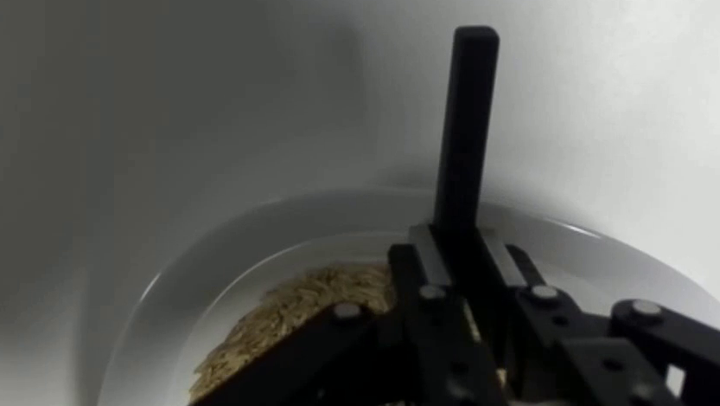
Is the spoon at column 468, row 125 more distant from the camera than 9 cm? Yes
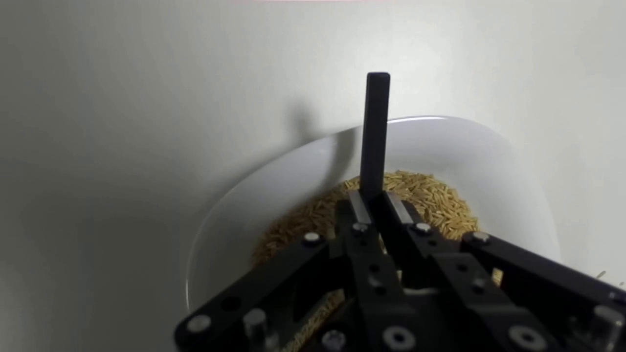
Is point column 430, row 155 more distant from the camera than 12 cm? Yes
